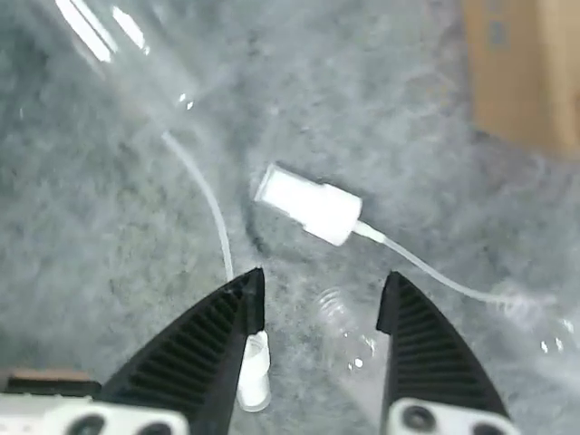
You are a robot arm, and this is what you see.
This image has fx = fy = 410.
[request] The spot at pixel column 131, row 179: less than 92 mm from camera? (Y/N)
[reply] N
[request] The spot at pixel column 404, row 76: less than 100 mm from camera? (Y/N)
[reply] N
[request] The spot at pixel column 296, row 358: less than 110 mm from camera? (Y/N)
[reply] N
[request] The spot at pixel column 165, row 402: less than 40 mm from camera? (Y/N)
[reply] N
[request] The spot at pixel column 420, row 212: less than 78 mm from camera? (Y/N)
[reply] N
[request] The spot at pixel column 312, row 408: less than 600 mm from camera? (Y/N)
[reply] Y
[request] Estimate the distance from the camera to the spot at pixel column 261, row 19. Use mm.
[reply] 158
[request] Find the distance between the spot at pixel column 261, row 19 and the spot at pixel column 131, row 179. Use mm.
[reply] 85
